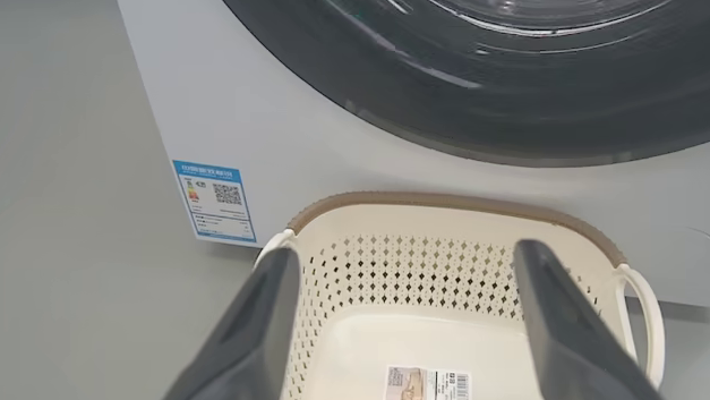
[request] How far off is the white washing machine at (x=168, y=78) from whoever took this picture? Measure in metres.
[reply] I'd say 0.458 m.
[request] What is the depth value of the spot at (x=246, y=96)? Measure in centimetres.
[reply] 45.2 cm or so.
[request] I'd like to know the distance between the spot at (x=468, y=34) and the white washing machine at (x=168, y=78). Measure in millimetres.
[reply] Roughly 247 mm in a straight line.
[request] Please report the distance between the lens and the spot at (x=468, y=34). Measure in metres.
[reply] About 0.367 m.
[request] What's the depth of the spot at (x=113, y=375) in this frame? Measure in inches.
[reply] Around 20.5 in.
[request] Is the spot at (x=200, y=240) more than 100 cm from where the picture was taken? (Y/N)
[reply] N
